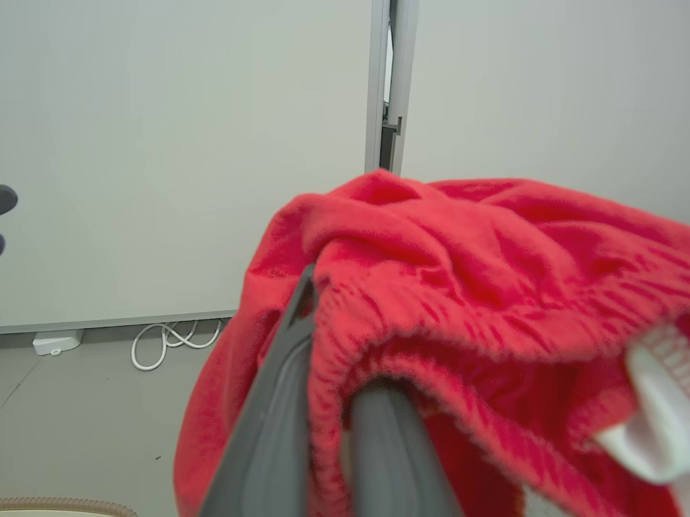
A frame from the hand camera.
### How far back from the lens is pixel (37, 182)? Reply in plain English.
I'd say 0.619 m.

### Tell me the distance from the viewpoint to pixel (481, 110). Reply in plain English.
Depth: 0.690 m.

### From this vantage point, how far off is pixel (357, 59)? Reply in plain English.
Its depth is about 0.618 m.

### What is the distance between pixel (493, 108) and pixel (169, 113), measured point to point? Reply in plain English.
About 0.608 m apart.

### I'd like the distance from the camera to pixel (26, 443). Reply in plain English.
Close to 0.589 m.

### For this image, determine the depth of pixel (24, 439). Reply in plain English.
Estimated at 0.596 m.

